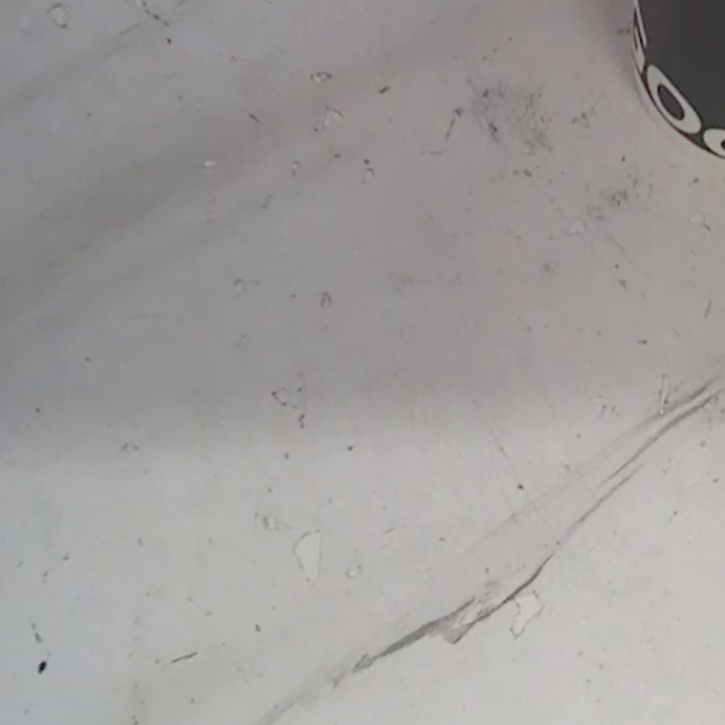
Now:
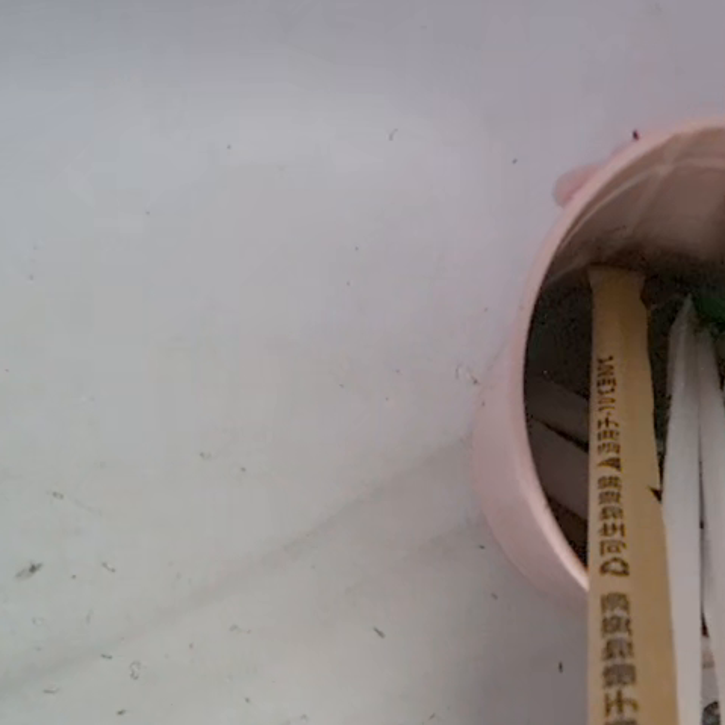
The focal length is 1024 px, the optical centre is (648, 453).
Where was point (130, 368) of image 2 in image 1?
out of view
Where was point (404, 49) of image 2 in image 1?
out of view
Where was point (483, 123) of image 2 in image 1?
out of view
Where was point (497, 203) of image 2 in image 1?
out of view
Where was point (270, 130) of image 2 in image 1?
out of view
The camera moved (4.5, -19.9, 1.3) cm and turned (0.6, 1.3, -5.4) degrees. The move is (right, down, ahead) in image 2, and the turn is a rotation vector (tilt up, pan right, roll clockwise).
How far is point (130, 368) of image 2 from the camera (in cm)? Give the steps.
Same point in image 1: out of view, so can't triangulate
Depth by eye ≈ 26.8 cm
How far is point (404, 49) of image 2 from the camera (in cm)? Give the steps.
Same point in image 1: out of view, so can't triangulate
Depth by eye ≈ 29.3 cm
